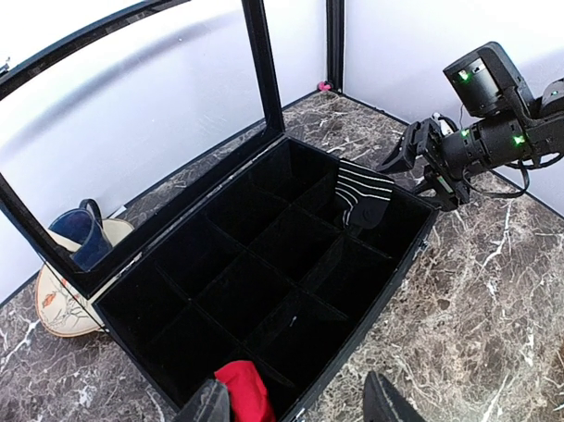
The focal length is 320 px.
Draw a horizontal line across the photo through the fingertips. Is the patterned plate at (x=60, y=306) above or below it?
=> above
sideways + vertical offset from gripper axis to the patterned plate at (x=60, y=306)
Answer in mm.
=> left: 336 mm, down: 178 mm
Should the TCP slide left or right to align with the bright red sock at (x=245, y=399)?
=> left
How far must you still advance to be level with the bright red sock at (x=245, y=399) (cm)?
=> about 11.0 cm
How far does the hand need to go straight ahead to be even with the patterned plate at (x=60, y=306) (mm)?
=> about 229 mm
